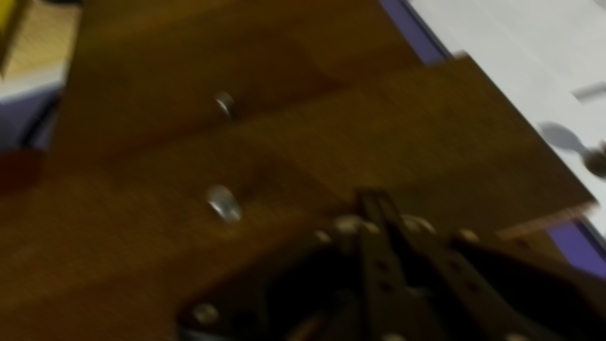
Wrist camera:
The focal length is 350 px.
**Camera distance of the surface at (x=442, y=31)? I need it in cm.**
92.4

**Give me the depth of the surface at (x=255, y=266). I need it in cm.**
10.1

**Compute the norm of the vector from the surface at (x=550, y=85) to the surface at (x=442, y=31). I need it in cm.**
29.8

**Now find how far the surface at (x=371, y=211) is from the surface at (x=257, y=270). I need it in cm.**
5.8

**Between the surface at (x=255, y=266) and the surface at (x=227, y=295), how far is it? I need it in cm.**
1.3

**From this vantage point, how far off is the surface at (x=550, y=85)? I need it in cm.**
76.6

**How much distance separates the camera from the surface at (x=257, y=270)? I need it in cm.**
9.9

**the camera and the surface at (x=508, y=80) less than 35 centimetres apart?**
No.

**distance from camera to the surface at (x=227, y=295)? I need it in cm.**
9.0

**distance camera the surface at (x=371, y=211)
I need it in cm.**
13.9

